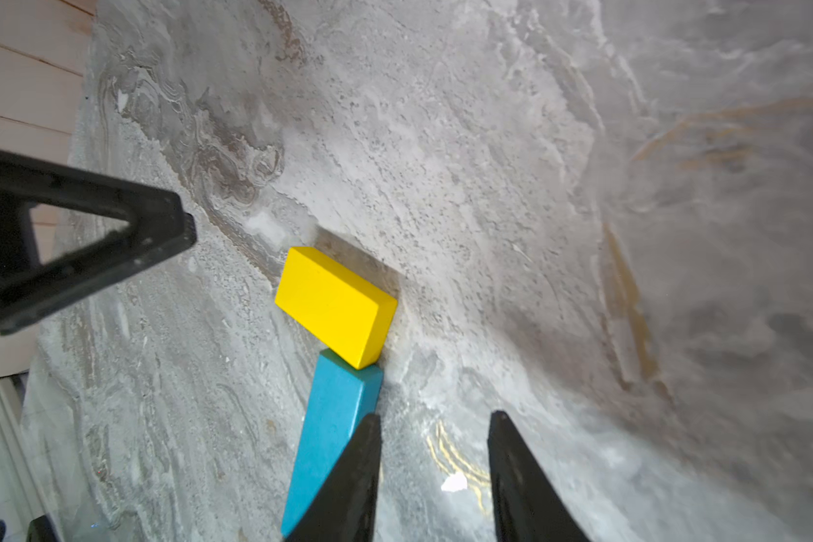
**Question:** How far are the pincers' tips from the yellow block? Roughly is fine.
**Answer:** around 0.08 m

